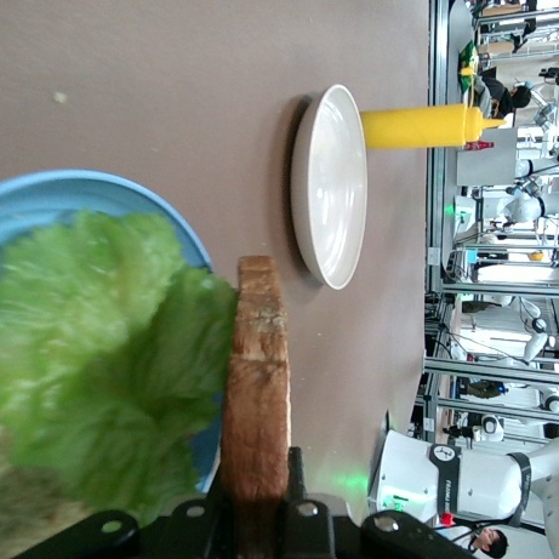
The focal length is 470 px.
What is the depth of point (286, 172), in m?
0.424
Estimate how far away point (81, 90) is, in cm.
21.0
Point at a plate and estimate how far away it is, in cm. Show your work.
Pixel: (329, 175)
Opposite edges: (329, 89), (329, 285)
Apparent span = 285 - 89 = 196 px
Physical span ≈ 19.0 cm
Depth = focal length * physical span / apparent span = 470 * 19.0 / 196 = 45.6 cm
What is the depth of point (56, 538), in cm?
10.6
